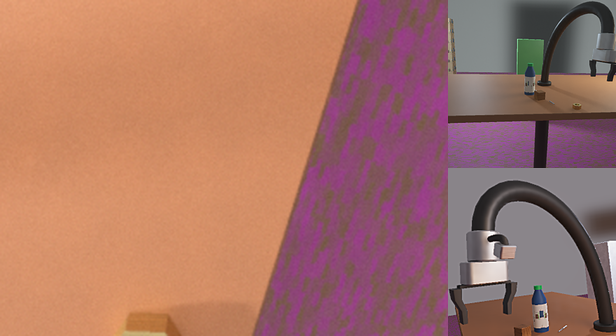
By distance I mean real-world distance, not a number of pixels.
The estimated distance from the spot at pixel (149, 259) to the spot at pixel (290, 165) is 7.9 cm.
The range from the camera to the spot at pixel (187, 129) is 25.9 cm.
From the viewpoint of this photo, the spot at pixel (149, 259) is 27.7 cm away.
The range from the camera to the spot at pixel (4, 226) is 27.2 cm.
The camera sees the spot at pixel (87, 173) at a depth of 26.4 cm.
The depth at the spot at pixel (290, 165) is 26.3 cm.
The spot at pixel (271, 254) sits 27.6 cm from the camera.
